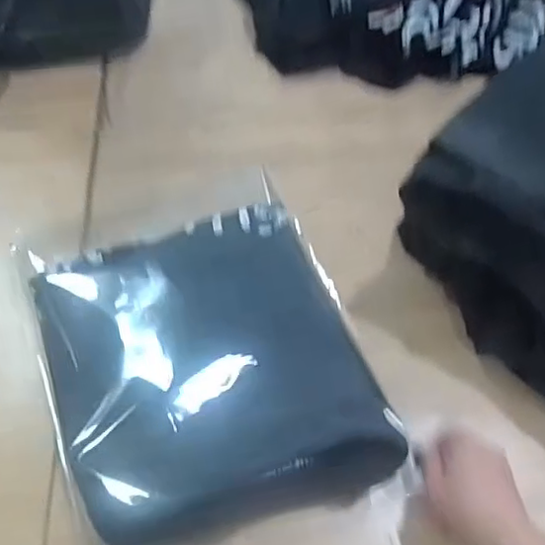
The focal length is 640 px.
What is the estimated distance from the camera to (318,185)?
0.744 m

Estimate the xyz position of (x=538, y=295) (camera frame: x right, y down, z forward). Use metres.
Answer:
(0.212, 0.023, 0.523)

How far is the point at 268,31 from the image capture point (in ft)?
2.898

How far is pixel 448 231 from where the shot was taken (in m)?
0.559

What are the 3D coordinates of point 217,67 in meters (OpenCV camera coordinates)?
(-0.070, -0.242, 0.865)

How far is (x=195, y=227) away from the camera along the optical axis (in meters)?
0.690

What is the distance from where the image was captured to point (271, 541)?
1.591 feet

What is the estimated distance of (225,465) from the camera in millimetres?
504

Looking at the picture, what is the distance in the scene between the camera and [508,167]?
1.713ft

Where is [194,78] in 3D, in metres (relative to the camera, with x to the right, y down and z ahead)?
(-0.098, -0.226, 0.852)

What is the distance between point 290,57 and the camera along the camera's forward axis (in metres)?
0.867

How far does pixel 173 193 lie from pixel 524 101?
367 millimetres

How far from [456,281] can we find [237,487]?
0.272 metres

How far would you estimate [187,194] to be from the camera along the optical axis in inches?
28.86
